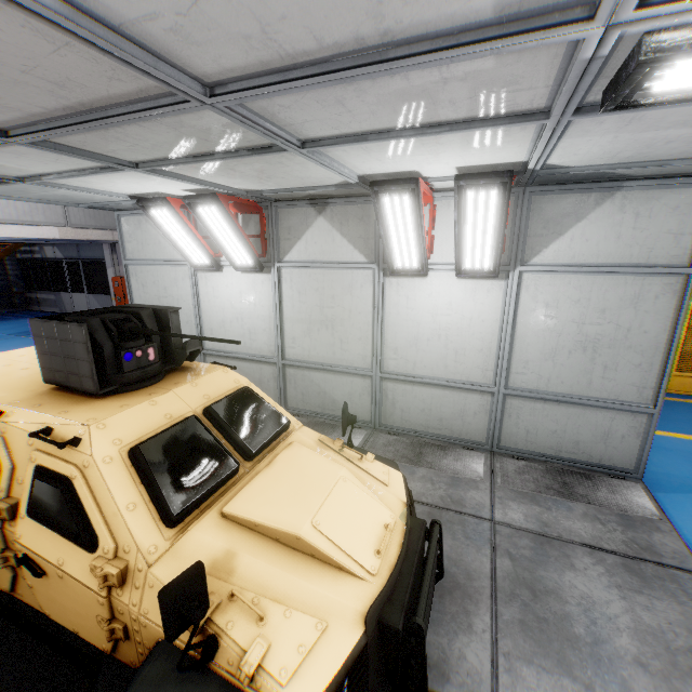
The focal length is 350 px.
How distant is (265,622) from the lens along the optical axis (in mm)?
1759

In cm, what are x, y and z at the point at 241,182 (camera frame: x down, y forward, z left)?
(-220, 465, 140)

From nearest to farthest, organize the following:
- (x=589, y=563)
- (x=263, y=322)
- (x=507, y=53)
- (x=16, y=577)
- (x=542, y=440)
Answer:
(x=507, y=53) → (x=16, y=577) → (x=589, y=563) → (x=542, y=440) → (x=263, y=322)

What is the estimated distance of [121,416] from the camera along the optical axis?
2322mm

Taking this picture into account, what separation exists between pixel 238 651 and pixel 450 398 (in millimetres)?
4739

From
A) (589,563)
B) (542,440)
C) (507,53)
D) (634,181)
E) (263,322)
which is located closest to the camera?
(507,53)

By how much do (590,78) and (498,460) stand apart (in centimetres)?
497

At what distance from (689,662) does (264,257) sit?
23.0 feet

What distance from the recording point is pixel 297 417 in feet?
22.3

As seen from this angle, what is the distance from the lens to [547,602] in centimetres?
322

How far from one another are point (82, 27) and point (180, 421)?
2118 millimetres

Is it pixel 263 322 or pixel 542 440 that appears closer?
pixel 542 440

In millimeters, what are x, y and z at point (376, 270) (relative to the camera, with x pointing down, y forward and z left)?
(-1231, 5668, -505)

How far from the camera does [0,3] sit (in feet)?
4.07

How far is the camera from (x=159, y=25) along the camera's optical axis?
1.44 metres

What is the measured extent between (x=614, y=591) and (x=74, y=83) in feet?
19.0

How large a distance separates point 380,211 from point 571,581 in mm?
4639

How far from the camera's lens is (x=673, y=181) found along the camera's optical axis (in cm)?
409

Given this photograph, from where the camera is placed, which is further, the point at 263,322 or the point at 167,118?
the point at 263,322

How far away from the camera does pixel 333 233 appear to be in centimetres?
584

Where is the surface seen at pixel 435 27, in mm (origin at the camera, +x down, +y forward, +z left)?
(-1336, 1452, -374)

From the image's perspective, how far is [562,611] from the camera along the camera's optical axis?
3.14 metres
